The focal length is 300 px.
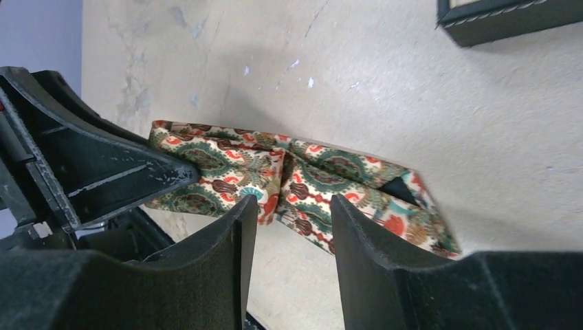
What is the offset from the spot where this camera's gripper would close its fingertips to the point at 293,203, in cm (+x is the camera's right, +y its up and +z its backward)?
(-0.1, -0.9, -7.4)

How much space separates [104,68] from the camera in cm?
44.9

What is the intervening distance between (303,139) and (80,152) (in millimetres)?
150

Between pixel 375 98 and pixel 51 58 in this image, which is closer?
pixel 375 98

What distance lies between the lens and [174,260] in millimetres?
68

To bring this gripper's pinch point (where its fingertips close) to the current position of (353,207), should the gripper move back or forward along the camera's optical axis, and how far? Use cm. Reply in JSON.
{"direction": "back", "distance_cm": 2.6}

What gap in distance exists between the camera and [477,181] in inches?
6.44

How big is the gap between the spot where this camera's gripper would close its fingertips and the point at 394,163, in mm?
78

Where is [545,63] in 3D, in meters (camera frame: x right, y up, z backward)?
(0.119, 0.051, -0.141)

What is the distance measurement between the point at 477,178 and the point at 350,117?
86 millimetres

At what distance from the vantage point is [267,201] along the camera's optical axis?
217 mm

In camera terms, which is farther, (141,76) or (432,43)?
(141,76)

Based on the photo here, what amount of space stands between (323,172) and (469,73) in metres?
0.11

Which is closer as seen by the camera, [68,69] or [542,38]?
[542,38]

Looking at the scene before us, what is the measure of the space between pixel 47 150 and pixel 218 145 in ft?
0.33

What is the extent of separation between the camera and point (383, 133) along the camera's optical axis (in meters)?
0.19

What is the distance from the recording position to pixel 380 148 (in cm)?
19.6

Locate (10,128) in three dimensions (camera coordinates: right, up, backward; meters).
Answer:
(-0.161, 0.023, -0.166)

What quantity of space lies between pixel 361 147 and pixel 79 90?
21.78 inches

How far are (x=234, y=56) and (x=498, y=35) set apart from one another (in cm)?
20.6

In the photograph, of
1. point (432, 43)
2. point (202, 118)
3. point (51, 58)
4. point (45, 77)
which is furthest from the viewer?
point (51, 58)

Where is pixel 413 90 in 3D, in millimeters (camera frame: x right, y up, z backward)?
(70, 48, -179)

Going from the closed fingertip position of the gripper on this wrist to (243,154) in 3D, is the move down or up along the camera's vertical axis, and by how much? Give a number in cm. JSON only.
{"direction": "up", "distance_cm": 2.6}

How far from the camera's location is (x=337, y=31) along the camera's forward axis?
0.21 meters

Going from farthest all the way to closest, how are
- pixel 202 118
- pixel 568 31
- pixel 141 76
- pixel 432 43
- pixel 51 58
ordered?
pixel 51 58
pixel 141 76
pixel 202 118
pixel 432 43
pixel 568 31

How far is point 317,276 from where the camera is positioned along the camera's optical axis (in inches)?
9.44

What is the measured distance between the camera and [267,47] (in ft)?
0.81
